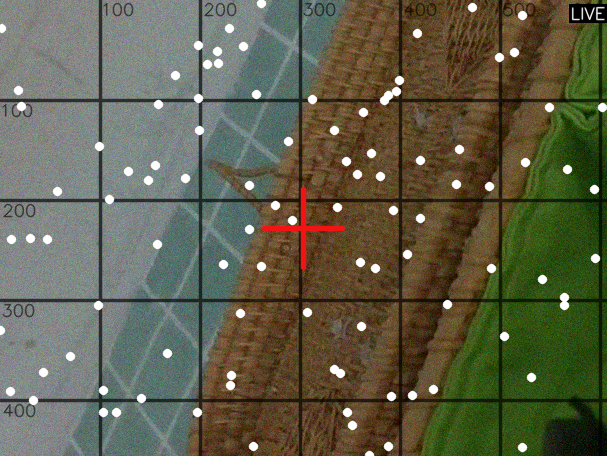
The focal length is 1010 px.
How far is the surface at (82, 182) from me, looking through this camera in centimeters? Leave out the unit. 48.3
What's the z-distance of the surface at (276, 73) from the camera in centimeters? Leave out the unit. 47.8
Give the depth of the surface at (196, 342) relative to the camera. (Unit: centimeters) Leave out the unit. 47.9
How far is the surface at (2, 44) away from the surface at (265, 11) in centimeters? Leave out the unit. 12.1
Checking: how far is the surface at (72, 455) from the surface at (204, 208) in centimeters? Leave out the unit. 15.0
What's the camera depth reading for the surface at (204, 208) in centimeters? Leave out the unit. 49.9
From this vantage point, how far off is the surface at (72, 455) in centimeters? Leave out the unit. 54.1
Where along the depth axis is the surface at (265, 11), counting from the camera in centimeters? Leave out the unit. 48.9
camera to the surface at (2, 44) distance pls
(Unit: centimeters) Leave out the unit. 43.2
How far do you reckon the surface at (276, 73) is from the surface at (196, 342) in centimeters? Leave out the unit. 13.0
